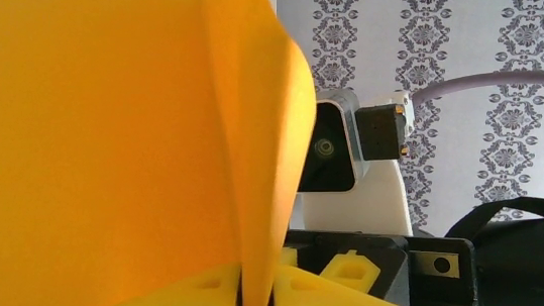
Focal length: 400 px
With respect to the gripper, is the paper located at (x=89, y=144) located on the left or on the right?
left

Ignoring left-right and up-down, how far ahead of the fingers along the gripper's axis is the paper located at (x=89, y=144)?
9.3 cm

